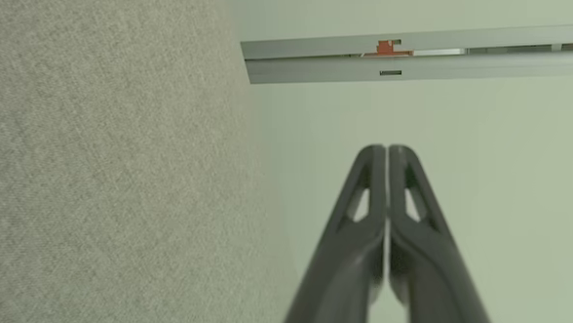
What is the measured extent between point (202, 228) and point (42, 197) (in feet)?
0.451

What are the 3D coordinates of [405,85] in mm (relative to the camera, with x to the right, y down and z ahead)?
(188, -121, 728)

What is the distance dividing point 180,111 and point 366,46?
470 millimetres

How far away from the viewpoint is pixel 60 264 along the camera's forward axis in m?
0.214

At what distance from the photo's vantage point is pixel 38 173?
0.203 meters

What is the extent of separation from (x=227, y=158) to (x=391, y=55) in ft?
1.394

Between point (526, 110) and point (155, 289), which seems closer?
point (155, 289)

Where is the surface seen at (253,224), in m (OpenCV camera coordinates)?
(-0.026, 0.054, 0.426)

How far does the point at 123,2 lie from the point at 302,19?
490 millimetres

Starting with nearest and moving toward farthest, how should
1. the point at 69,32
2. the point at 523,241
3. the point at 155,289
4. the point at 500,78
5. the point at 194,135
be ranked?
1. the point at 69,32
2. the point at 155,289
3. the point at 194,135
4. the point at 500,78
5. the point at 523,241

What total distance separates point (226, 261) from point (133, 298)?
0.116m

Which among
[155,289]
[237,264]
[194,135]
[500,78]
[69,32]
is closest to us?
[69,32]

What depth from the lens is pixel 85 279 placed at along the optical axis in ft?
0.749

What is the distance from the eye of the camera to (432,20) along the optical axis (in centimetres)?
66.1

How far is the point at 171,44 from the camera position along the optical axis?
0.295 meters

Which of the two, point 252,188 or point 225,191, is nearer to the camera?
point 225,191

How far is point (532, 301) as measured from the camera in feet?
3.002

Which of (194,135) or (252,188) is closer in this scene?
(194,135)

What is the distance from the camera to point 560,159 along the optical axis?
28.49 inches

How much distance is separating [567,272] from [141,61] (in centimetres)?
89.3

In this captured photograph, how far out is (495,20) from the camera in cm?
63.4

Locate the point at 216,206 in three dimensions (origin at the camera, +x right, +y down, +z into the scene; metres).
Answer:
(-0.048, 0.031, 0.354)

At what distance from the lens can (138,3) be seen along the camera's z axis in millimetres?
264
